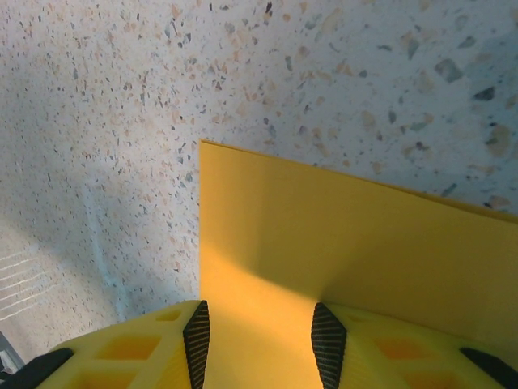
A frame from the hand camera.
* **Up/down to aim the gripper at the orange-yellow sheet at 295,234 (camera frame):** up
